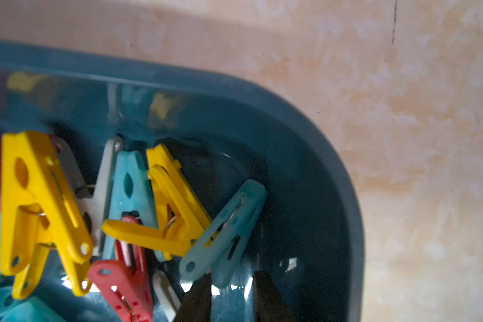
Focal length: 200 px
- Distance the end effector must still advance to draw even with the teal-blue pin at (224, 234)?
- Looks like 1.3cm.
